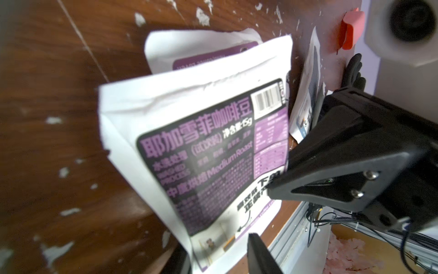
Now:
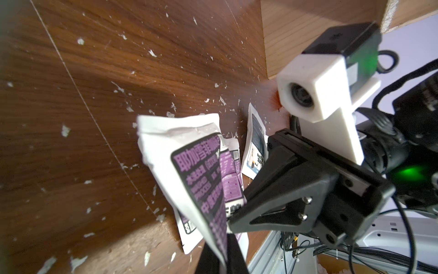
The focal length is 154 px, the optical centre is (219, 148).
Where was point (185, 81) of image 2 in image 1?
out of view
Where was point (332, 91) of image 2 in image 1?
out of view
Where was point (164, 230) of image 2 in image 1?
hidden
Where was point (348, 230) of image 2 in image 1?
moved
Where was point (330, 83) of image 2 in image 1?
out of view
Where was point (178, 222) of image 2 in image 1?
hidden
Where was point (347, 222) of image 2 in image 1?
moved
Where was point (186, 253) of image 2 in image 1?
hidden
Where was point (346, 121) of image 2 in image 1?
out of view
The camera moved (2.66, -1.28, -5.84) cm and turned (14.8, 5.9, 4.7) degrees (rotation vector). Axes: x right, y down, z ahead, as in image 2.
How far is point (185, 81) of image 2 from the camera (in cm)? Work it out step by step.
In image 1: out of view, so can't triangulate
Estimated depth ≈ 17.9 cm
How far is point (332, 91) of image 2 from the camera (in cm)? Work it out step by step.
In image 1: out of view, so can't triangulate
Estimated depth ≈ 8.6 cm
